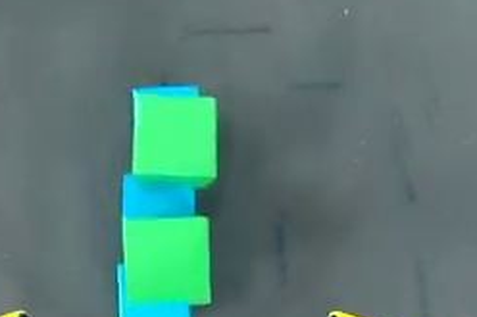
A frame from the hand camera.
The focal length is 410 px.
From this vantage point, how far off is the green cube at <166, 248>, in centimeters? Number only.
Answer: 13.8
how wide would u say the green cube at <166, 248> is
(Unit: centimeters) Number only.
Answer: 2.8
